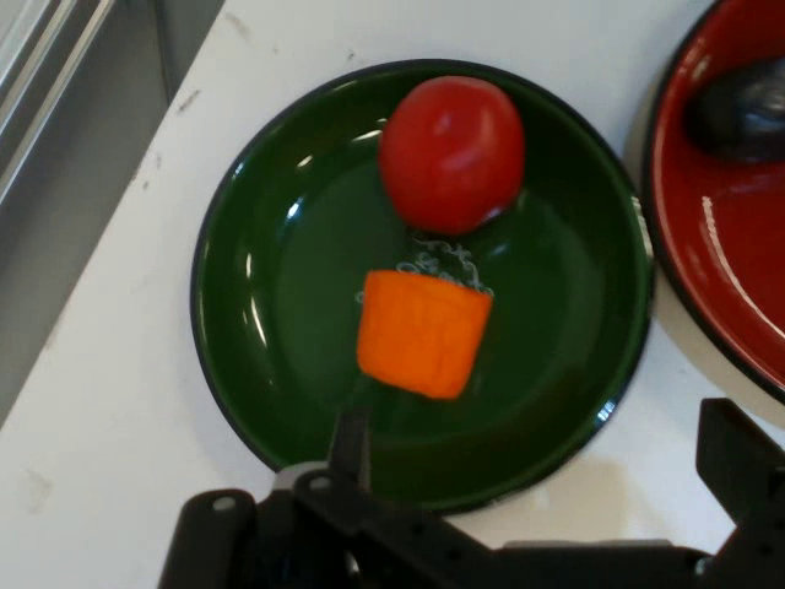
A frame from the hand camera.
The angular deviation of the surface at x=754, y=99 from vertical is 75°.
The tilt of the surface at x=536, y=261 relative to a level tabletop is 2°.
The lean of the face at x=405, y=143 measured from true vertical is 61°.
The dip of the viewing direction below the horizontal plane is 72°.
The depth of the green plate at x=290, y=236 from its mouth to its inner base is 0.03 meters.
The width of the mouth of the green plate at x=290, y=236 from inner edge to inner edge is 0.21 meters.
